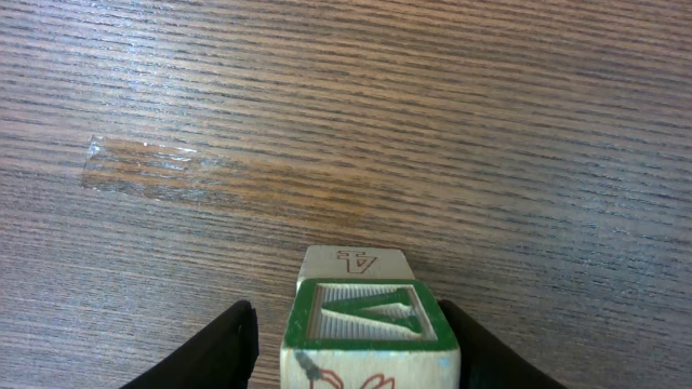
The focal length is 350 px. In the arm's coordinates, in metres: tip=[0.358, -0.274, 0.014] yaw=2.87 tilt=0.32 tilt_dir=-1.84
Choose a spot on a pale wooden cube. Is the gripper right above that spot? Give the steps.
Pale wooden cube: pixel (371, 340)
Spot straight below the gripper: (344, 286)
Error right in the picture ≈ 0.006 m
Error up in the picture ≈ 0.013 m (as if seen from straight overhead; perspective puts the point's pixel below the landing spot)
Picture right, in the arm's axes = (cos(yaw), sin(yaw)) = (cos(2.87), sin(2.87)) = (-0.963, 0.268)
Picture up, in the arm's axes = (-sin(yaw), cos(yaw)) = (-0.268, -0.963)
Move = error right · picture right + error up · picture up = 0.006 · (-0.963, 0.268) + 0.013 · (-0.268, -0.963) = (-0.009, -0.011) m
Target = tip + move = (0.358, -0.274) + (-0.009, -0.011) = (0.349, -0.285) m
Length of the move = √((-0.009)² + (-0.011)²) = 0.014 m
Lined up (within 0.02 m)? 0.014 < 0.02, so yes
